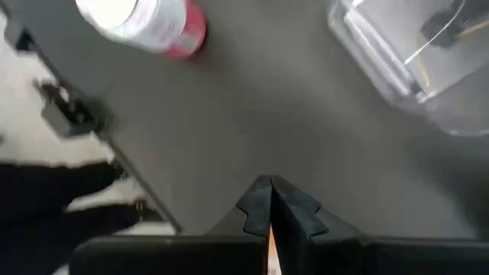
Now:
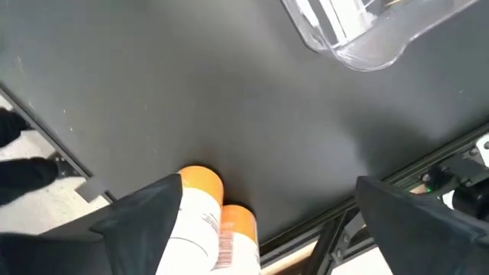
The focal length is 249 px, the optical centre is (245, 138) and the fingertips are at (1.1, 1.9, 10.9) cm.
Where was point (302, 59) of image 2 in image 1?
[382, 118]
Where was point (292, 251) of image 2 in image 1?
out of view
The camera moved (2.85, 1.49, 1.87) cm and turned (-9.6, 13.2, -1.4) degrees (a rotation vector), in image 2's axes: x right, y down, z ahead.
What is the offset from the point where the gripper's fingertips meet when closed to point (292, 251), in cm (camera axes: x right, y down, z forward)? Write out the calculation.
Match in image 1: out of view, so can't triangulate
Depth: about 33.0 cm
Right of the camera = (x - centre x) * depth / focal length = (292 - 245) * 33.0 / 249 = 6.2 cm
Down from the camera = (y - centre y) * depth / focal length = (251 - 138) * 33.0 / 249 = 15.0 cm
Offset = (right, down, depth) - fingertips = (6.2, 15.0, 33.0) - (1.1, 1.9, 10.9) = (5.1, 13.1, 22.1) cm
Would the fingertips close on that exact spot? no
